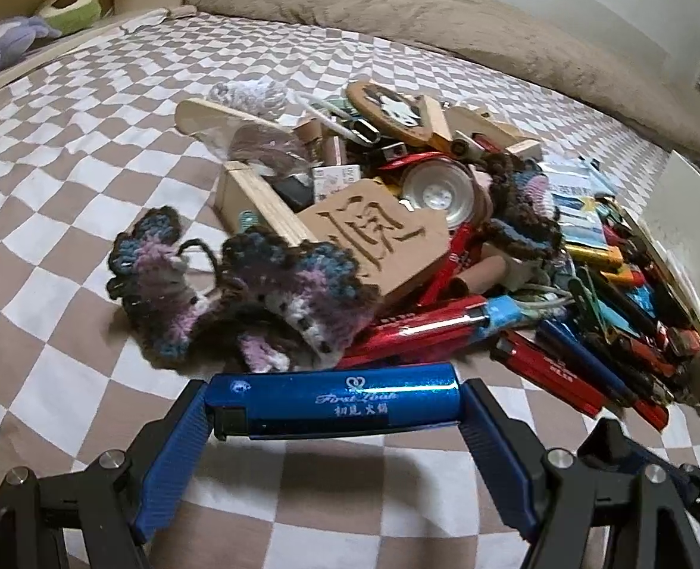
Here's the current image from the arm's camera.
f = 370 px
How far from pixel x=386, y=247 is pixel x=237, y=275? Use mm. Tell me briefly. About 83 mm apart.
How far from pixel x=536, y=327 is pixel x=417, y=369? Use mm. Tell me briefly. About 141 mm apart.
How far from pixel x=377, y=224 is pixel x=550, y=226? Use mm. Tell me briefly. About 111 mm apart.
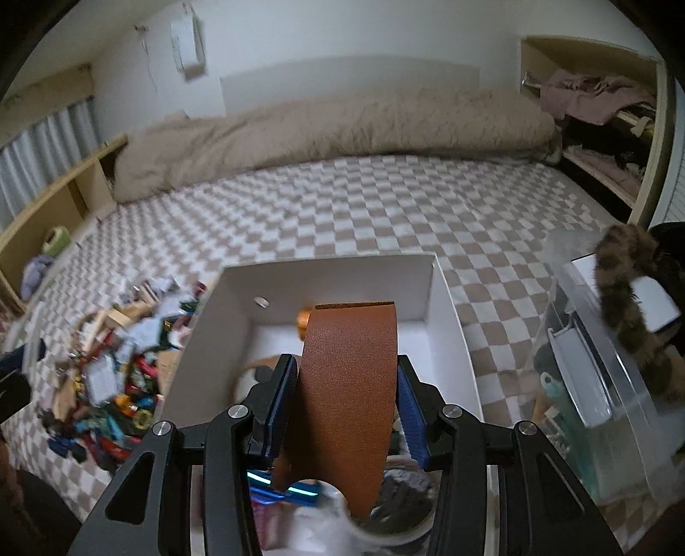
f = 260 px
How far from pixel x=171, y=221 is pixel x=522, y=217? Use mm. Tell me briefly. About 971 mm apart.
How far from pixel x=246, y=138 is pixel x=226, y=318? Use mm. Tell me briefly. About 821 mm apart.
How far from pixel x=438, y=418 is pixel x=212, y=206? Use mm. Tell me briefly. About 806 mm apart.
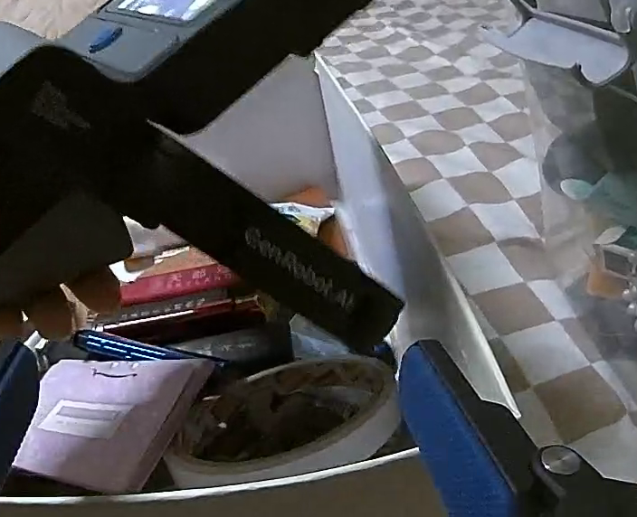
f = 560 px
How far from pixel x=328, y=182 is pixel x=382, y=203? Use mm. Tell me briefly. About 170 mm apart.
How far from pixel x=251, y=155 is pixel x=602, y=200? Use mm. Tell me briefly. About 239 mm apart.
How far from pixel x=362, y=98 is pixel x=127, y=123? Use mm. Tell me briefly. About 464 mm apart.
